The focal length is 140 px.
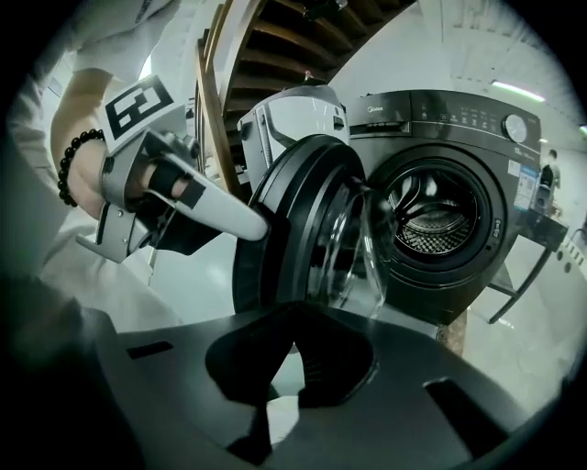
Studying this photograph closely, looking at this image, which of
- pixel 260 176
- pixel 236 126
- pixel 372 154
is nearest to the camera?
pixel 372 154

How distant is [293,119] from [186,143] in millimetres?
691

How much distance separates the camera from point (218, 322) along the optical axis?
61 millimetres

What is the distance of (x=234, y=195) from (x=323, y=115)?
4.059ft

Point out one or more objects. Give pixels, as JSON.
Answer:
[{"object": "dark washing machine", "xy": [450, 192]}]

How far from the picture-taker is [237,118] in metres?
1.251

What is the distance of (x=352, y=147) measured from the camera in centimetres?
40.5

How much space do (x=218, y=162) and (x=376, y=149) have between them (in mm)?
1468

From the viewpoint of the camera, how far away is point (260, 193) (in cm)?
13.7

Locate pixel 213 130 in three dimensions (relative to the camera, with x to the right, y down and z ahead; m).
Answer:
(-0.817, -1.015, 1.060)

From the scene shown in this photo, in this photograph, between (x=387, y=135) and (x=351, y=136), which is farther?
(x=351, y=136)

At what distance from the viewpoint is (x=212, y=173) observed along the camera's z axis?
1.606 meters

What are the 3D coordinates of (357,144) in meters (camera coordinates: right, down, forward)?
(0.201, -0.293, 0.388)

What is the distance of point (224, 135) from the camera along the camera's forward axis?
1.145 meters

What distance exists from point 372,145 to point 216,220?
471mm

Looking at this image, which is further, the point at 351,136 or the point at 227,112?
the point at 227,112

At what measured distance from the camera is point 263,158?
801 mm

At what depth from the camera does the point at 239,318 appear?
2.72 inches
